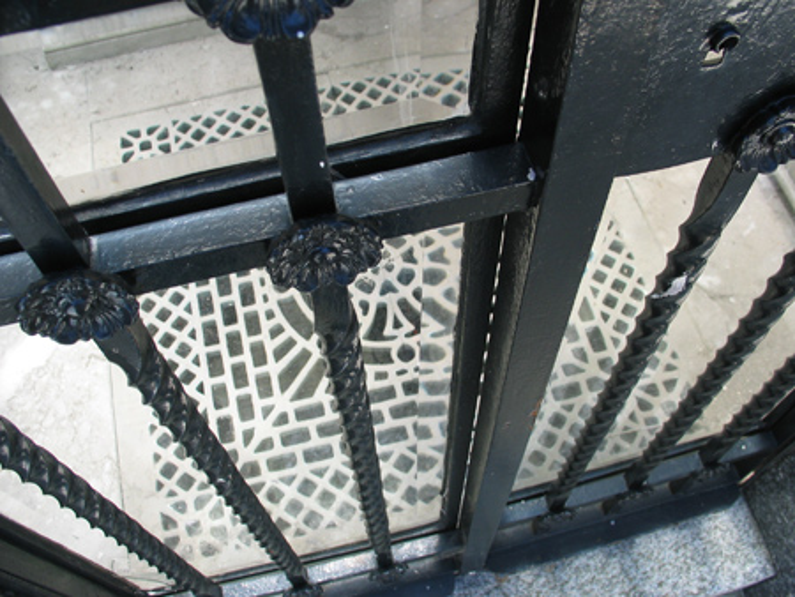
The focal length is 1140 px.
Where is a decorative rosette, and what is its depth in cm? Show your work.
Location: (76, 308)
Edge pixels: (18, 309), (136, 304)
Size in the image = √((136 − 18)² + (309 − 304)²) = 118 px
Actual size ≈ 9.3 cm
Depth = focal length × actual size / size in the image = 1140 × 9.3 / 118 = 89.8 cm
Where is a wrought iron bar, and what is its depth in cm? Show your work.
Location: (659, 311)
Edge pixels: (553, 509), (734, 156)
Size in the image = √((734 − 553)² + (509 − 156)²) = 397 px
Actual size ≈ 41.6 cm
Depth = focal length × actual size / size in the image = 1140 × 41.6 / 397 = 119.5 cm
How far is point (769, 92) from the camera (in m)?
0.952
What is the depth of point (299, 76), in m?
0.810
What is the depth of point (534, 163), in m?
0.962
